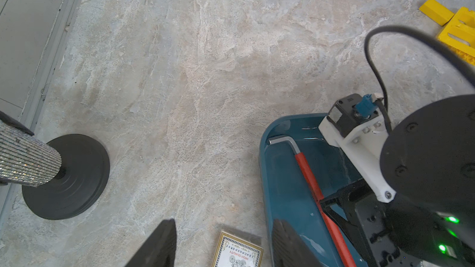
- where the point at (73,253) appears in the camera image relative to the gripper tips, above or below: below
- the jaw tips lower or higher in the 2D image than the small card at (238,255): higher
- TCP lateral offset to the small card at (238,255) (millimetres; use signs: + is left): -15
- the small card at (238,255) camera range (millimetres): 252
